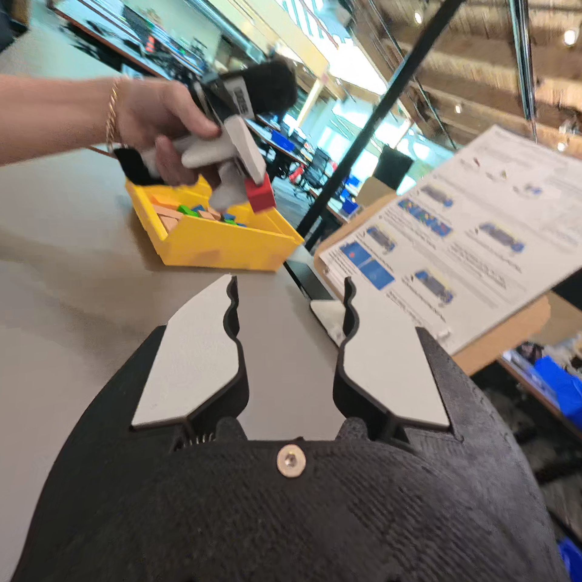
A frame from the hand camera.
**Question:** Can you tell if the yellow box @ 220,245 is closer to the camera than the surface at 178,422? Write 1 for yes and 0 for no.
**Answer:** 0

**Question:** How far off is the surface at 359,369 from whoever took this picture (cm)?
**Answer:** Around 7.4cm.

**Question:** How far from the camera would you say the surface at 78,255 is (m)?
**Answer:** I'd estimate 0.322m.

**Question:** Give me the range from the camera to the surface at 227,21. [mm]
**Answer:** Approximately 4956mm.

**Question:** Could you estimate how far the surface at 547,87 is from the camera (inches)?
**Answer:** I'd say 140.0in.

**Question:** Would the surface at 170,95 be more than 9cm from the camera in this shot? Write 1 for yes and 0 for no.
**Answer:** 1

